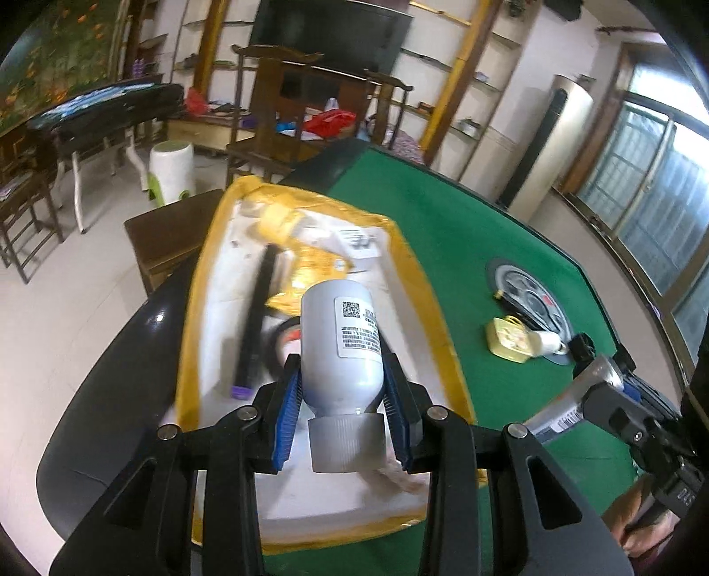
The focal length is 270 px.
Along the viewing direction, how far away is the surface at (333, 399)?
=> 10cm.
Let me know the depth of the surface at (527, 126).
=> 149cm.
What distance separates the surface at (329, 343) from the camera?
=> 10cm.
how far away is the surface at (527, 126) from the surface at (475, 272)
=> 217cm.
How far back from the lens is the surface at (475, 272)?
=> 35cm.
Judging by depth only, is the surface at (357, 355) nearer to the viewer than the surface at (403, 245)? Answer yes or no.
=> Yes.
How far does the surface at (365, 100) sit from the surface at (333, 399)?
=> 142cm.
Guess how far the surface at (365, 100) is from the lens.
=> 111cm.
